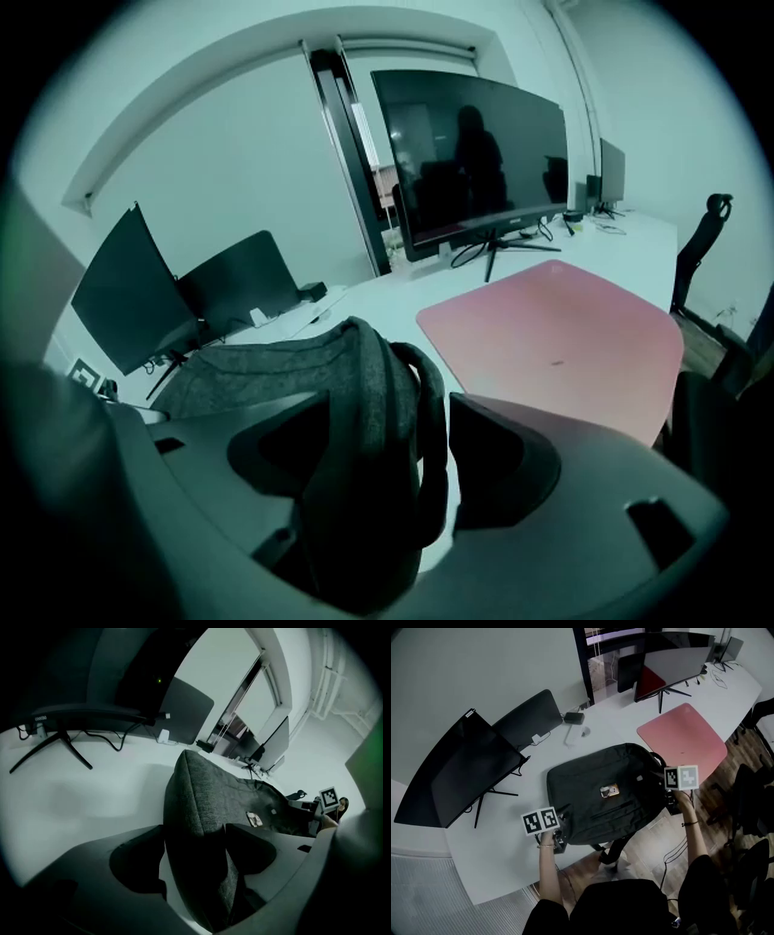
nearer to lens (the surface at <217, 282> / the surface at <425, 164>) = surface at <425, 164>
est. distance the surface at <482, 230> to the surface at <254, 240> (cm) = 58.4
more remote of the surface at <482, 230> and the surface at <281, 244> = surface at <281, 244>
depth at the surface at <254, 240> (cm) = 41.2
